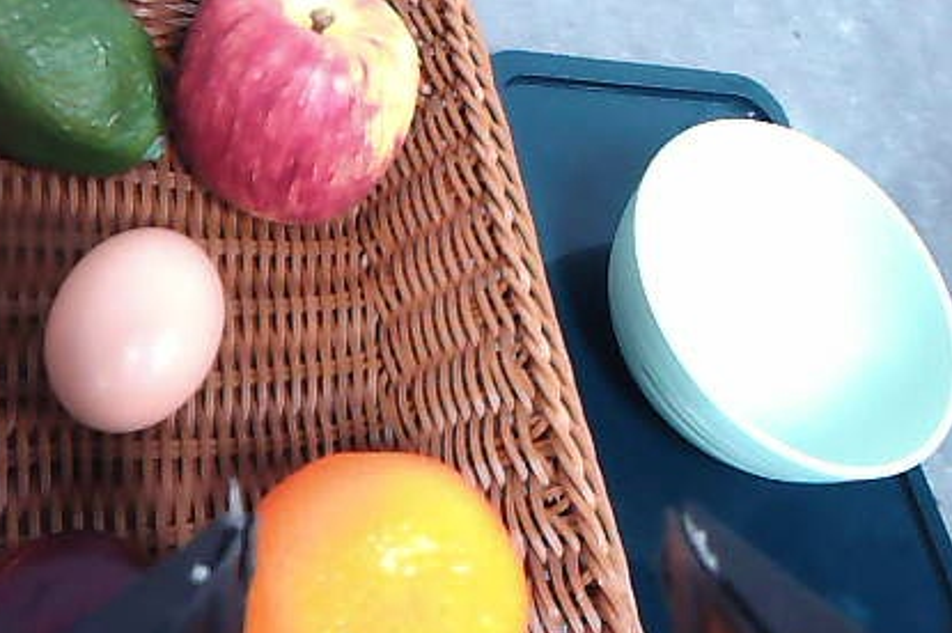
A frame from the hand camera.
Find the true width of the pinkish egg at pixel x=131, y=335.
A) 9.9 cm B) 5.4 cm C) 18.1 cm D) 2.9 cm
B)
